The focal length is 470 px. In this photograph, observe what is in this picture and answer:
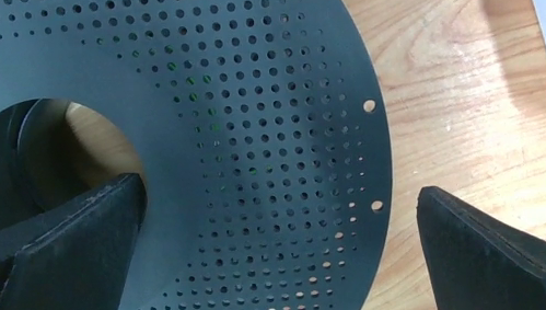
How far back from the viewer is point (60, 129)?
0.203 meters

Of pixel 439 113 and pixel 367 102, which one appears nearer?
pixel 367 102

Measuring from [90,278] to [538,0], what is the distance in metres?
0.182

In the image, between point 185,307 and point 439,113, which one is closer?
point 185,307

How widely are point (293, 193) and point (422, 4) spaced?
10.0 cm

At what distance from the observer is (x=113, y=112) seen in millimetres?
134

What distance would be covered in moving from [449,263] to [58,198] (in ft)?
0.485

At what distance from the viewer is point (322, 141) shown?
0.134 m

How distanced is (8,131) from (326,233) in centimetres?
10.8

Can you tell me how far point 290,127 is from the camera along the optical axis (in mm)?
133

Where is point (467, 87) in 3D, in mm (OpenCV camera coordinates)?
(81, -28, 193)

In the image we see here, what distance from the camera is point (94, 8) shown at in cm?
12.8

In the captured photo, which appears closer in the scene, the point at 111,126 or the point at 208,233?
the point at 208,233

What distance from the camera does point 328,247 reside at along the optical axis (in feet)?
0.467

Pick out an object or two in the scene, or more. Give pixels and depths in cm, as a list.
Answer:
- dark perforated disc (138, 4): 12.5 cm

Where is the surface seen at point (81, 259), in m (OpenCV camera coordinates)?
(-0.043, 0.023, 0.107)

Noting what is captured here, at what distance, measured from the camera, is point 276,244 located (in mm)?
143

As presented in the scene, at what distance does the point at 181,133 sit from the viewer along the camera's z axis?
0.135 meters
